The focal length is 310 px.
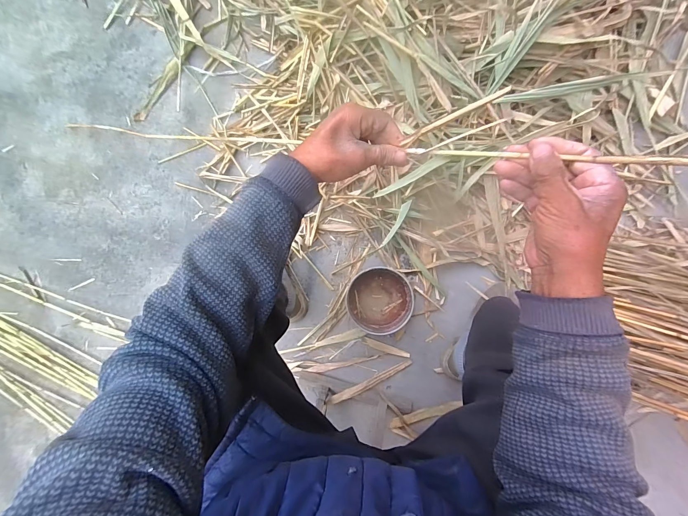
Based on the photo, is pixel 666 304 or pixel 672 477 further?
pixel 672 477

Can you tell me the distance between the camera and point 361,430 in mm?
816

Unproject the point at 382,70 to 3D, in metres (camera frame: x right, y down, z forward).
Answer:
(0.084, -0.409, 0.678)

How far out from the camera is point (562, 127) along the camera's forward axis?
2.103ft

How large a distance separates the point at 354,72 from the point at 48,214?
3.104 feet

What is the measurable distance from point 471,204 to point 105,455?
0.777 meters

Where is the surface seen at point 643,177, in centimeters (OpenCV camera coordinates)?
(66.0, -17.8, 68.6)

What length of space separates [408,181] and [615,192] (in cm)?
50.1

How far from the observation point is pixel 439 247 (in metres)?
0.752

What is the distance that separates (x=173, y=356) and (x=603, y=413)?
1.185ft

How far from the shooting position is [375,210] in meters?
0.781

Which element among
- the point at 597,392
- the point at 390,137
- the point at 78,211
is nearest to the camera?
the point at 597,392

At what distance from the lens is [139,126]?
2.841 ft

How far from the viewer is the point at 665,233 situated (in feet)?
2.288

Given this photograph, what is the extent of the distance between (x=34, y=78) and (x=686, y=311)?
5.293 ft

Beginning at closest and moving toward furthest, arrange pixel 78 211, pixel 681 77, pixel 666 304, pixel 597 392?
1. pixel 597 392
2. pixel 666 304
3. pixel 681 77
4. pixel 78 211

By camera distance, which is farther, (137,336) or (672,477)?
(672,477)

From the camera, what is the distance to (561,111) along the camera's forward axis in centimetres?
70.7

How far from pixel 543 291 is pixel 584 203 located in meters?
0.085

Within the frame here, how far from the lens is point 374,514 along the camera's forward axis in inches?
8.79

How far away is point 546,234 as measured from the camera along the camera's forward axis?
0.893 ft

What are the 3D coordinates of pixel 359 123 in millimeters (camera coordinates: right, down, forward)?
(16, -139, 323)

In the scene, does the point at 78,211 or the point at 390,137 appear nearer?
the point at 390,137
